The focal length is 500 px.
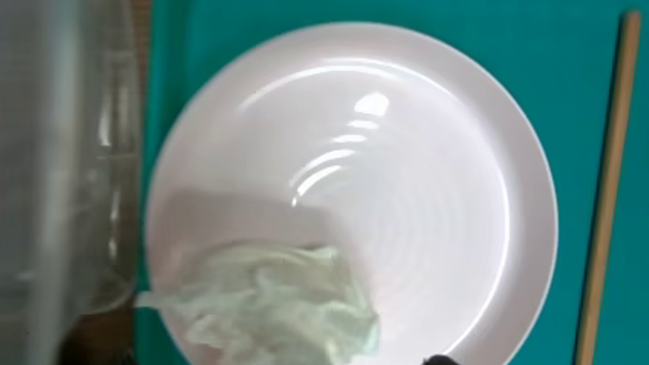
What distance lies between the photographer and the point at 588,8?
0.865ft

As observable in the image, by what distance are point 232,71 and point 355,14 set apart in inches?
2.79

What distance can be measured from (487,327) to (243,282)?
0.404ft

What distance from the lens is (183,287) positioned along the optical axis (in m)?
0.213

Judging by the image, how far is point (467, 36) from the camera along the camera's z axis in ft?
0.835

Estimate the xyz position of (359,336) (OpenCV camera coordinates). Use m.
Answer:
(0.016, 0.073, 0.234)

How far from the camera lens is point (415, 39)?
0.227 metres

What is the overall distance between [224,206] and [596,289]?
19.5 centimetres

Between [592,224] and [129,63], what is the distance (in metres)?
0.245

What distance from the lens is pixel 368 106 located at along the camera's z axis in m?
0.239

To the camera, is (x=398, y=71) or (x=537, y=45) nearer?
(x=398, y=71)

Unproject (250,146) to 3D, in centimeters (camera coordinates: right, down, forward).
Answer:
(-3.4, -1.6, 22.9)

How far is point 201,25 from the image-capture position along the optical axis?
23.3 centimetres

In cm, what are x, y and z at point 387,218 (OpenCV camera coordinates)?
(3.0, 1.8, 24.7)

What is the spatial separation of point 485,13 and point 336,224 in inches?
5.04

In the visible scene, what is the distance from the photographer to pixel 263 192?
235 millimetres

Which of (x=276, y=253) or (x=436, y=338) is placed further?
(x=436, y=338)

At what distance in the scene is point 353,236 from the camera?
0.245 meters

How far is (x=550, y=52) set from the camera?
0.262 m

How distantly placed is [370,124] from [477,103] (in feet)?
0.164

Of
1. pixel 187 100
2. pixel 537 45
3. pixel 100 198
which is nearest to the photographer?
pixel 100 198

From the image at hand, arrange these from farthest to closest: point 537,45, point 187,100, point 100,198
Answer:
point 537,45 > point 187,100 > point 100,198

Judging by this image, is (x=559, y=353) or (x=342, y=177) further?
(x=559, y=353)
